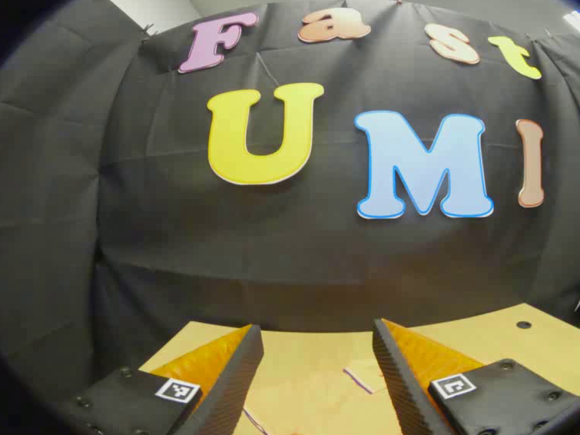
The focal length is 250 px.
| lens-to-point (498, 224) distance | 554 mm |
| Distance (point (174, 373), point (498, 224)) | 842 mm |
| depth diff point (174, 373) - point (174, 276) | -634 mm |
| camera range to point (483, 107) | 550 mm |
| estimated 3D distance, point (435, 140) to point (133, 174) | 1003 mm |
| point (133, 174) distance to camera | 753 mm |
